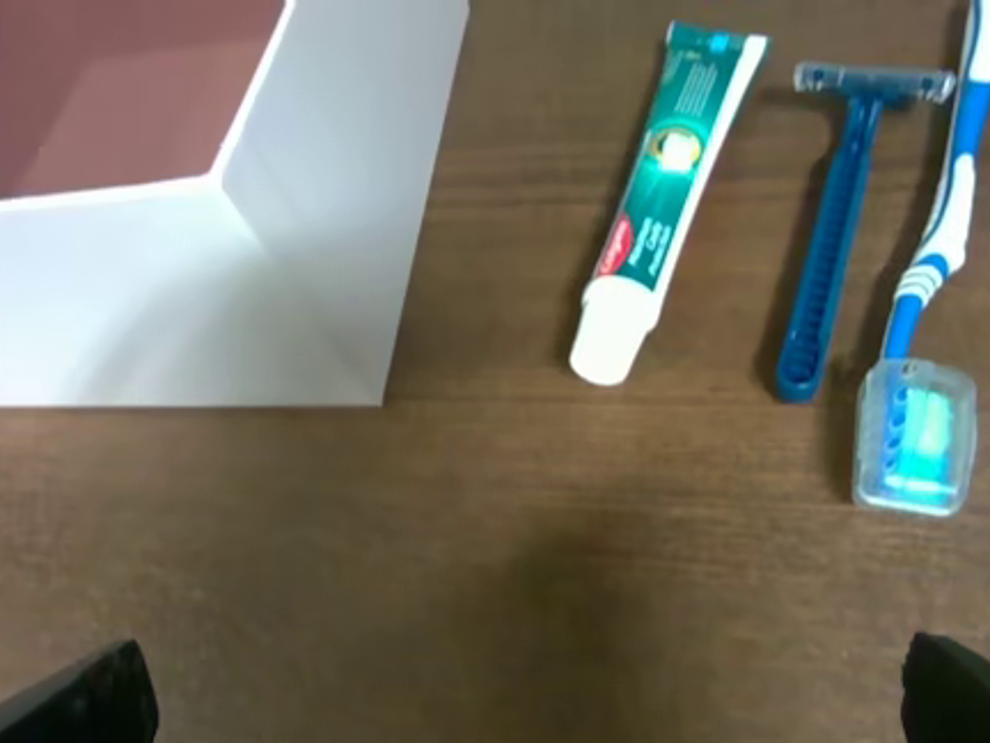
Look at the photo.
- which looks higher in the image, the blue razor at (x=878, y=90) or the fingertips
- The blue razor at (x=878, y=90)
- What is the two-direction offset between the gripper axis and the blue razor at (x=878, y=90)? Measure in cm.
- 11.1 centimetres to the right / 6.6 centimetres up
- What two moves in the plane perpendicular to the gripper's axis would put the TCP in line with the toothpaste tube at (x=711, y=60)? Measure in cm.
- 6.7 centimetres to the right / 7.5 centimetres up
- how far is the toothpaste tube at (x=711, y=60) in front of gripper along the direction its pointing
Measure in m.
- 0.204 metres
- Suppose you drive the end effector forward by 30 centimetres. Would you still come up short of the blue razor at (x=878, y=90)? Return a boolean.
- False
